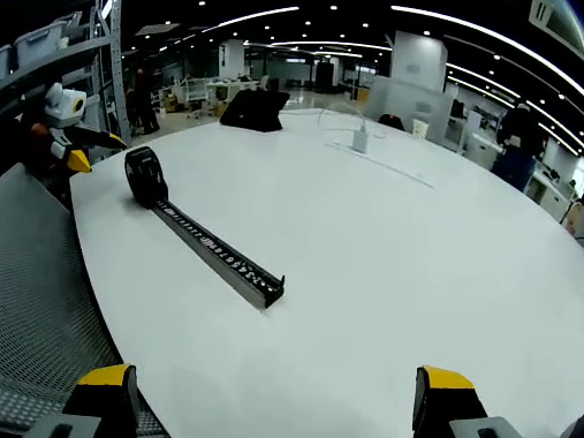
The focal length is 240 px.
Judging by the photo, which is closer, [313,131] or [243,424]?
[243,424]

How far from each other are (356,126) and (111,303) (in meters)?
0.913

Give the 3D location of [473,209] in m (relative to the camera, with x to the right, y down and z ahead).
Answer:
(0.400, -0.035, 0.428)

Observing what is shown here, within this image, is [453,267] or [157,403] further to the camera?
[453,267]

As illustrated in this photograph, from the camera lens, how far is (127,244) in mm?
256

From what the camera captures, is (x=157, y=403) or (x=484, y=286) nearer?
(x=157, y=403)

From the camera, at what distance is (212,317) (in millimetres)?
191

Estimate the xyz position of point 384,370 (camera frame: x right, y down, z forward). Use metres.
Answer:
(0.078, 0.120, 0.161)

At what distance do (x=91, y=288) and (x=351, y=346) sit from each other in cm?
27.9

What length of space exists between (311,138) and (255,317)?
543 millimetres

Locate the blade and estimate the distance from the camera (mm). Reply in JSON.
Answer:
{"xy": [218, 251], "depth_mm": 247}

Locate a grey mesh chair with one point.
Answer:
(10, 303)

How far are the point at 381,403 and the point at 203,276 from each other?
0.202 m

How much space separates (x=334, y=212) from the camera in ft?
1.121

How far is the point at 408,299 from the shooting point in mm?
225

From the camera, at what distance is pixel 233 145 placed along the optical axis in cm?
55.7

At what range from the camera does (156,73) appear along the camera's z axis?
4213 mm

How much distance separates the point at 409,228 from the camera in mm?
330

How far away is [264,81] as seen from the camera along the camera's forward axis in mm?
5019
